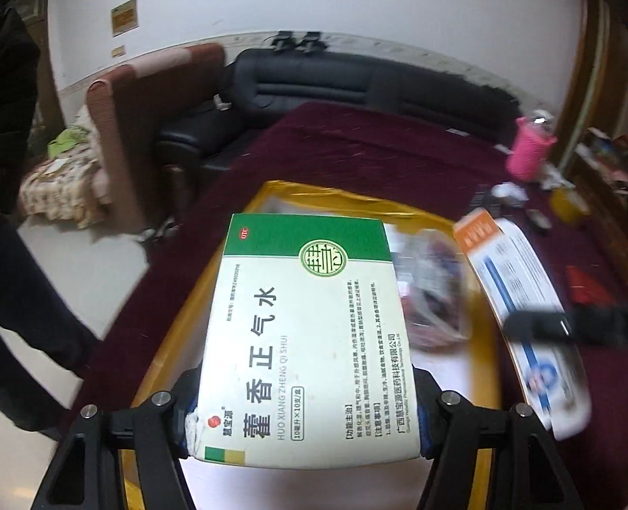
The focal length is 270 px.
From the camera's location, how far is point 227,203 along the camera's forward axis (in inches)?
12.38

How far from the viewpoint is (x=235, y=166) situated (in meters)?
0.377

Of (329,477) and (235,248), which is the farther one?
(329,477)

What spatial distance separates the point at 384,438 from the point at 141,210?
4.728ft

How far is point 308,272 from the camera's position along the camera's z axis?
10.0 cm

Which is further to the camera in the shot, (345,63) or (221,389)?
(345,63)

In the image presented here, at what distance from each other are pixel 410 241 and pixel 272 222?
0.474 feet

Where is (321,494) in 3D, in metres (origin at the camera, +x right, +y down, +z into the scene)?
(0.006, 0.156, 0.123)

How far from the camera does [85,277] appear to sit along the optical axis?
1096 mm

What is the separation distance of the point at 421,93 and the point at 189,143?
1.220m

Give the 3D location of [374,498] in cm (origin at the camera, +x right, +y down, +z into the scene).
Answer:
(4.3, 16.2, 12.1)

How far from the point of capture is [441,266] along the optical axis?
208 mm

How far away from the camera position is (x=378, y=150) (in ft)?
1.516

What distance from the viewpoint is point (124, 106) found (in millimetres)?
797

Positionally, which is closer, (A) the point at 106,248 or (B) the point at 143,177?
(B) the point at 143,177

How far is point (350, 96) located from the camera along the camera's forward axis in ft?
4.167

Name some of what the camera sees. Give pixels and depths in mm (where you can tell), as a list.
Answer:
- green-and-white medicine box [308,337]: 84 mm
- gold-rimmed tray [166,341]
- blurred clear packet [434,284]

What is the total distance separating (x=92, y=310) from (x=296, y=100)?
60.22 inches
